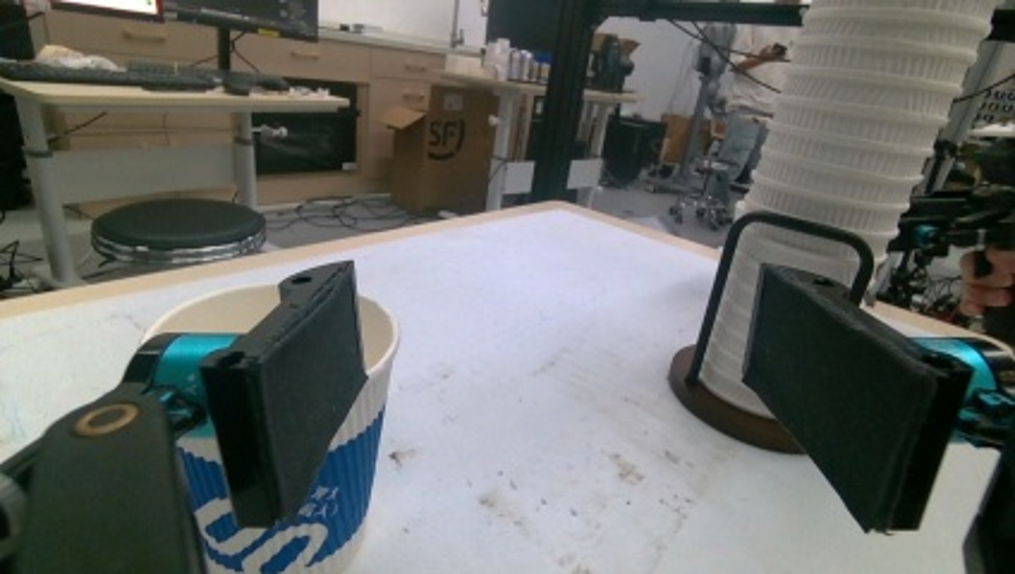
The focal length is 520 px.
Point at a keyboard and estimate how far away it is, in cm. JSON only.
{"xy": [106, 77], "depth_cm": 125.0}
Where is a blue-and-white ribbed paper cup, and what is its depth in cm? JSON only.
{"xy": [312, 544], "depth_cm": 17.2}
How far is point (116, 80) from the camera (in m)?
1.260
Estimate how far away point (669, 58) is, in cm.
409.8
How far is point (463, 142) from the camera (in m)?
2.671
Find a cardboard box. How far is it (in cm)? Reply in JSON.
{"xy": [441, 135], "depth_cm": 258.8}
